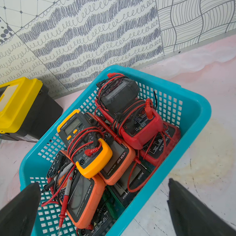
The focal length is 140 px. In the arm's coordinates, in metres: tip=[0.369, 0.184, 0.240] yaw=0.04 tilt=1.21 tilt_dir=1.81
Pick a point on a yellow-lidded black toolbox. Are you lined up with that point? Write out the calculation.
Yellow-lidded black toolbox: pixel (4, 107)
Spot straight below the gripper: (158, 217)
Gap right in the image ~ -0.333 m
Gap up in the image ~ 0.234 m
Image right, in the arm's axes = (cos(yaw), sin(yaw)) = (cos(0.04), sin(0.04)) = (0.999, 0.040)
Image up, in the arm's axes = (-sin(yaw), cos(yaw)) = (-0.040, 0.999)
Move = gap right * image right + gap up * image up = -0.333 * (0.999, 0.040) + 0.234 * (-0.040, 0.999) = (-0.342, 0.220) m
Target = tip + move = (0.369, 0.184) + (-0.342, 0.220) = (0.027, 0.404) m
Distance to move = sqrt((-0.342)**2 + 0.220**2) = 0.407 m
Lined up (within 0.02 m)? 0.407 >= 0.02, so no
